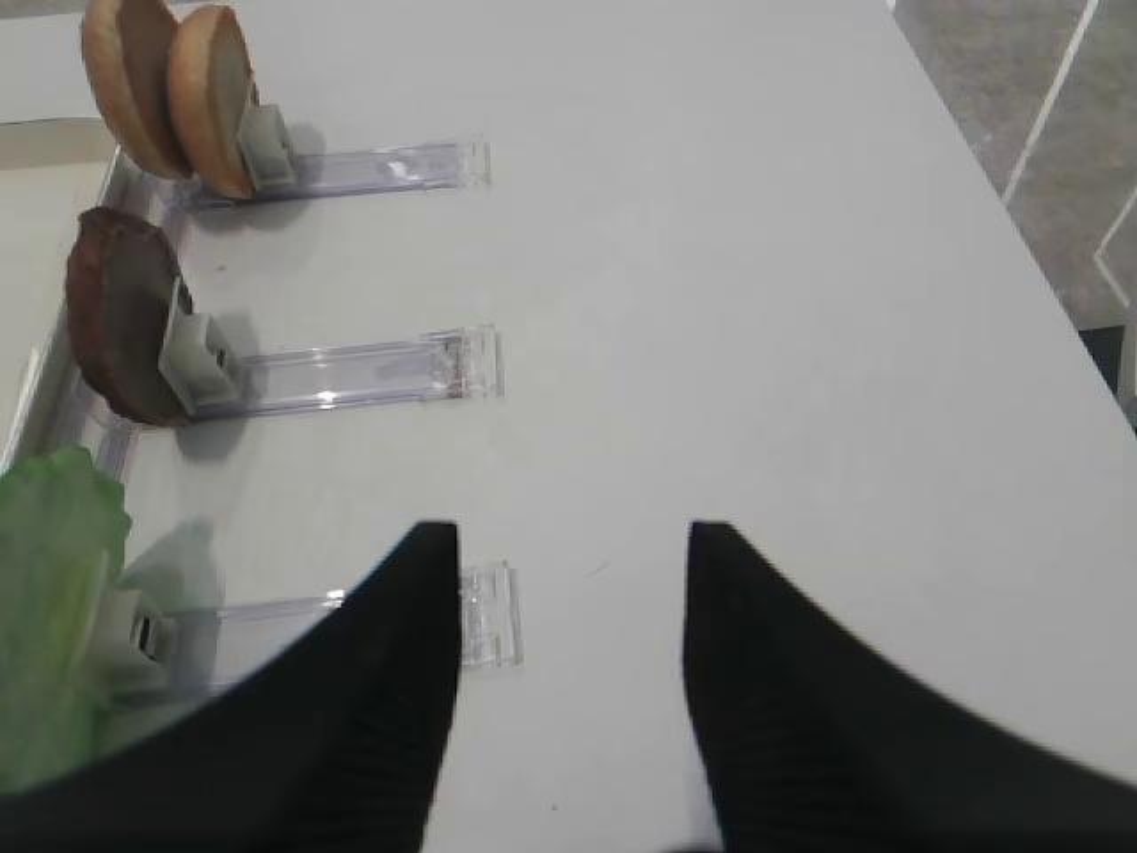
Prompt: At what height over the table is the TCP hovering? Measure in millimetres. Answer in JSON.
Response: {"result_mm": 205}

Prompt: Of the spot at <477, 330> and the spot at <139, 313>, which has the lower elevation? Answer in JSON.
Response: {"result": "spot at <477, 330>"}

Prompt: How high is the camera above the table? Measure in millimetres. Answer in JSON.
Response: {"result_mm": 318}

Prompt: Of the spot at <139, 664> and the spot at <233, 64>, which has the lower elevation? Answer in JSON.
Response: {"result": "spot at <139, 664>"}

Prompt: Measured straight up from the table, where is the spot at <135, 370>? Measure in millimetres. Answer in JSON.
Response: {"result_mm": 56}

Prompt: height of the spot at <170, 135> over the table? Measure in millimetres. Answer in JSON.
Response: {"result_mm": 56}

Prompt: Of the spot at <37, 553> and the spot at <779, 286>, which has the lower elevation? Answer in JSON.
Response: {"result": "spot at <779, 286>"}

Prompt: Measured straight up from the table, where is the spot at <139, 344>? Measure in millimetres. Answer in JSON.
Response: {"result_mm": 58}

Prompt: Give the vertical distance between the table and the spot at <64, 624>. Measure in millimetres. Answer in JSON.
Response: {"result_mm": 55}

